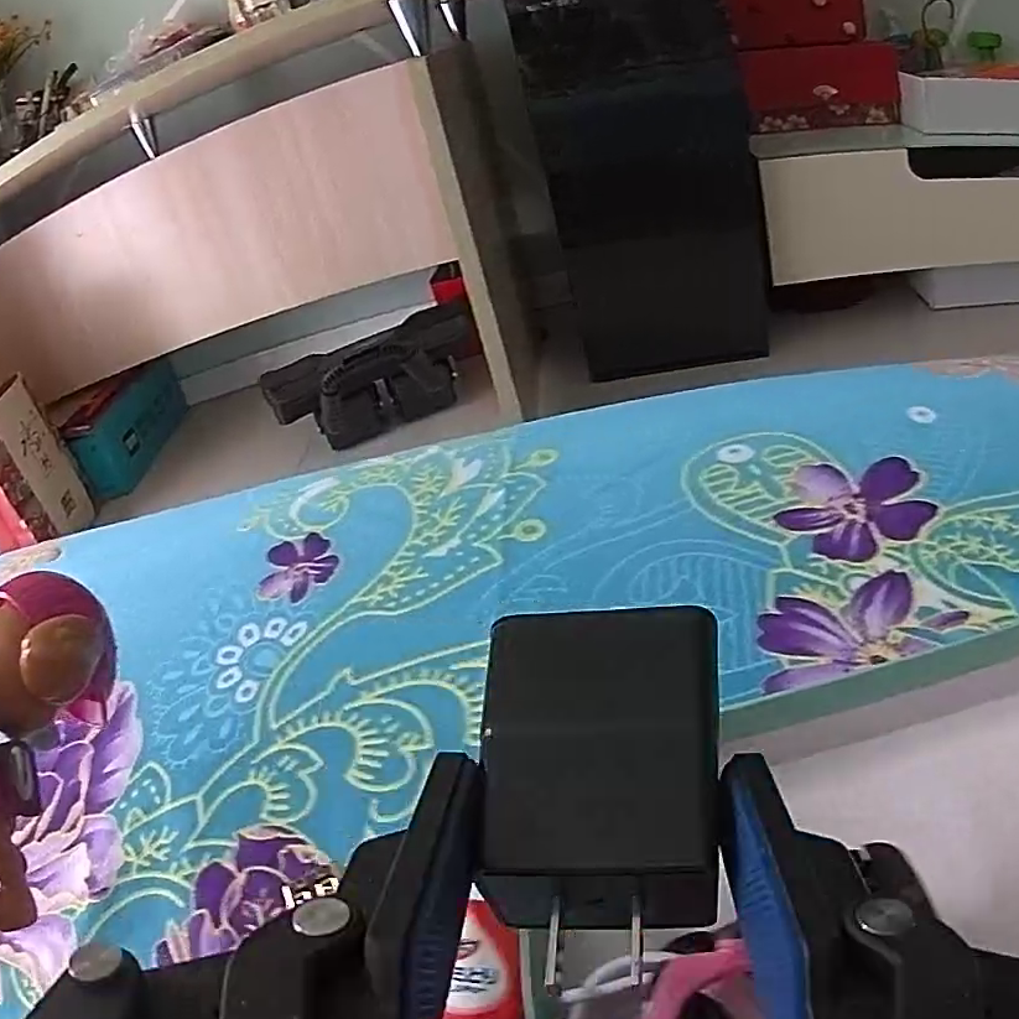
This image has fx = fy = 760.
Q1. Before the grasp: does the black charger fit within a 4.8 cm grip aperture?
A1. Yes

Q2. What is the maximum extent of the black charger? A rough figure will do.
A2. Roughly 5 cm

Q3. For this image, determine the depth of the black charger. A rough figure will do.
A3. Roughly 12 cm

